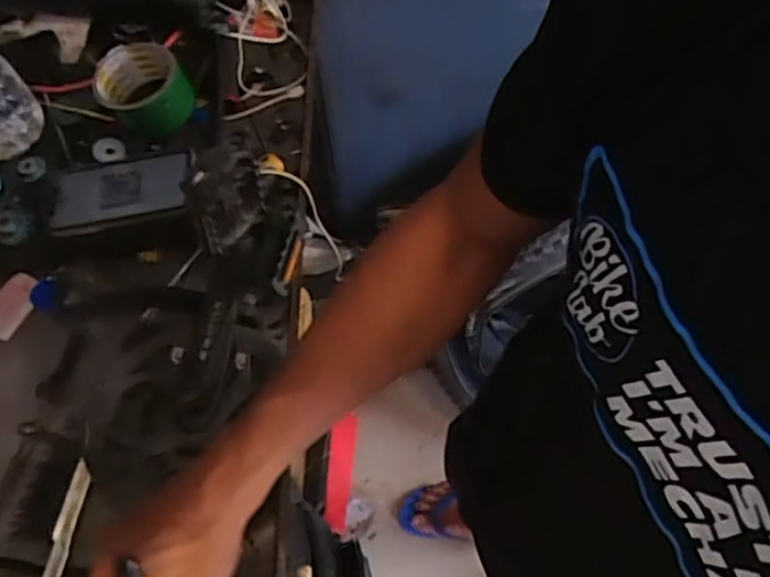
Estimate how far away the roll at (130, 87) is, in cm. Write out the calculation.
Edge pixels: (92, 89), (194, 89)
Real size across the line of sight ≈ 10.5 cm
Size in pixels = 194 - 92 = 102 px
Focal length ≈ 700 px
Depth = focal length × real size / size in pixels = 700 × 10.5 / 102 = 72.1 cm
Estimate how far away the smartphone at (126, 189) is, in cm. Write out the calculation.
Edge pixels: (54, 206), (183, 182)
Real size across the line of sight ≈ 13.1 cm
Size in pixels = √((183 - 54)² + (206 - 182)²) = 131 px
Depth = focal length × real size / size in pixels = 700 × 13.1 / 131 = 70.0 cm
